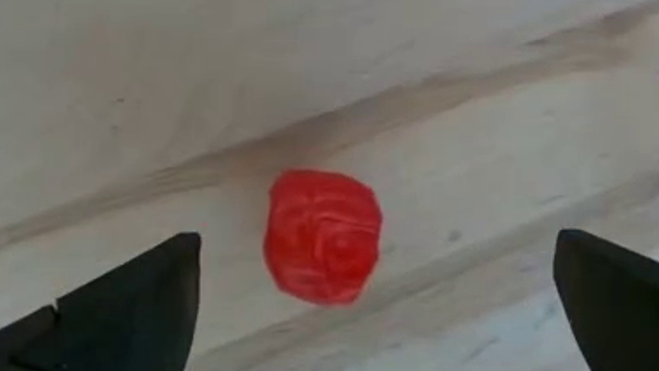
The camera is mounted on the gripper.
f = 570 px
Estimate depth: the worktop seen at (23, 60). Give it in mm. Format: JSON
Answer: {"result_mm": 115}
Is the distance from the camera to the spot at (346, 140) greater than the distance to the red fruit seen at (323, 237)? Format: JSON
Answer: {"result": true}
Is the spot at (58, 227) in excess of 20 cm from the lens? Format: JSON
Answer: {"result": false}
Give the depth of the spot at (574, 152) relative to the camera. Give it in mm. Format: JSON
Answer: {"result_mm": 153}
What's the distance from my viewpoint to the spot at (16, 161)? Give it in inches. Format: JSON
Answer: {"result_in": 4.8}
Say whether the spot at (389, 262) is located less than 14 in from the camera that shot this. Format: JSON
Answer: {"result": true}
